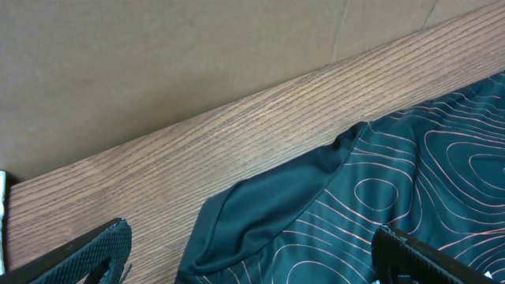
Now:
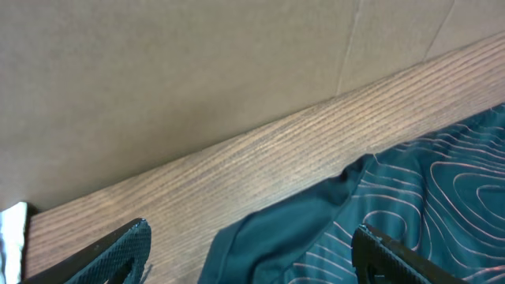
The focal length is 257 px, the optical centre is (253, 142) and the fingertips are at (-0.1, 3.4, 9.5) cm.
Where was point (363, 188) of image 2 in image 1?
[356, 155]
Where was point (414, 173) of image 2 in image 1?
[408, 141]
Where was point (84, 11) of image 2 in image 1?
out of view
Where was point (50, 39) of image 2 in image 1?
out of view
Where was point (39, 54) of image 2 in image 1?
out of view
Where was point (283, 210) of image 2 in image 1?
[274, 178]
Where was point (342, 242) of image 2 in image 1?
[333, 209]
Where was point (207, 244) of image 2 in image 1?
[195, 212]
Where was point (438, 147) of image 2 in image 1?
[433, 115]
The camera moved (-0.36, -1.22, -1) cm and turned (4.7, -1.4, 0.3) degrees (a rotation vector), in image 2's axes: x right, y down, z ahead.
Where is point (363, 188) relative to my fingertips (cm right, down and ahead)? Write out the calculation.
Match in image 1: (356, 155)
Lens distortion: small
Without the rotation = (356, 155) rotated by (-4.7, 1.4, -0.3) degrees = (364, 176)
Shift in y = 176 - 188 = -12 px
Pixels from centre = 176 - 142 = 34 px
Depth = (focal length * move down - pixels from centre * move ahead) / shift = (257 * (-1.22) - 34 * (-1)) / (-12) = (-313.54 - (-34)) / (-12) = -279.54 / (-12) = 23.3 cm
Right of the camera = (x - centre x) * depth / focal length = (363 - 253) * 23.3 / 257 = 10.0 cm
Down from the camera = (y - centre y) * depth / focal length = (188 - 142) * 23.3 / 257 = 4.2 cm
Offset = (right, down, depth) - fingertips = (10.0, 4.2, 23.3) - (-0.1, 3.4, 9.5) = (10.1, 0.8, 13.8) cm
Between the fingers? no
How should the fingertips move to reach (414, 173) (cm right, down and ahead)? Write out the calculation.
Match in image 1: (408, 141)
Lens distortion: small
Without the rotation = (408, 141) rotated by (-4.7, 1.4, -0.3) degrees = (417, 161)
Shift in y = 161 - 173 = -12 px
Pixels from centre = 161 - 142 = 19 px
Depth = (focal length * move down - pixels from centre * move ahead) / shift = (257 * (-1.22) - 19 * (-1)) / (-12) = (-313.54 - (-19)) / (-12) = -294.54 / (-12) = 24.5 cm
Right of the camera ~ 15.5 cm
Down from the camera ~ 3.0 cm
Offset = (right, down, depth) - fingertips = (15.5, 3.0, 24.5) - (-0.1, 3.4, 9.5) = (15.6, -0.4, 15.0) cm
Between the fingers? no
